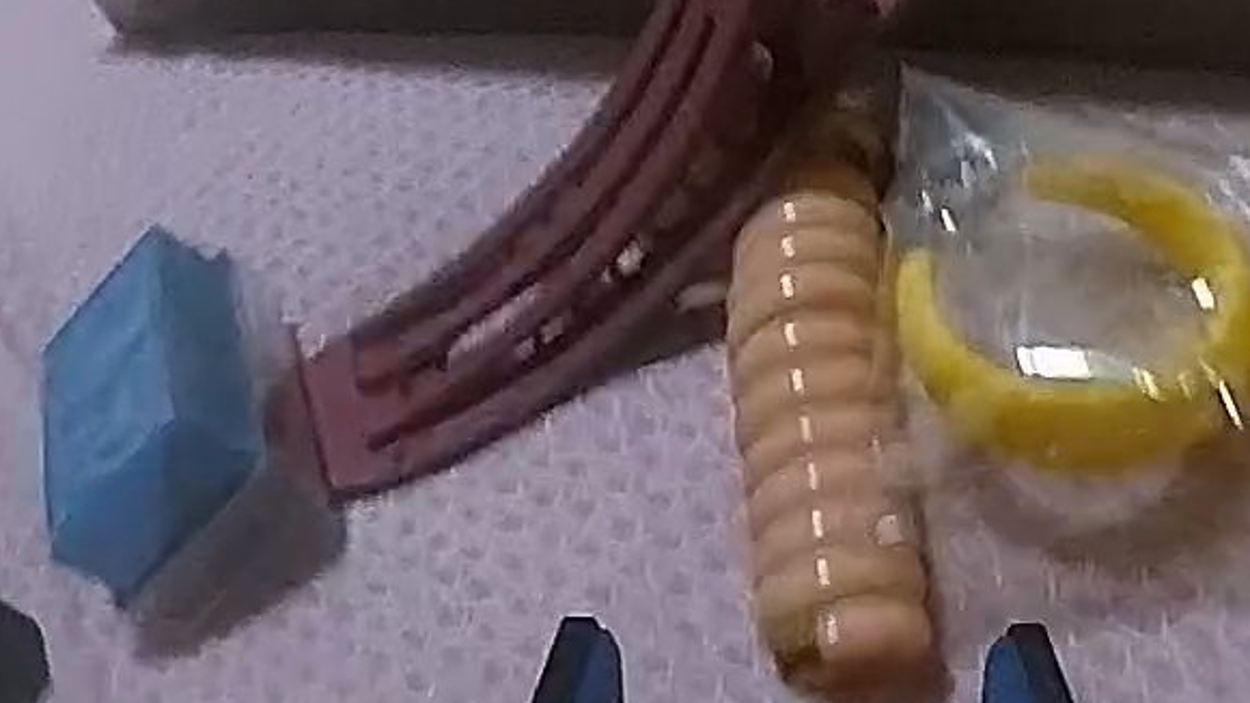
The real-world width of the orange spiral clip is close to 0.02 meters.
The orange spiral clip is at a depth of 0.13 meters.
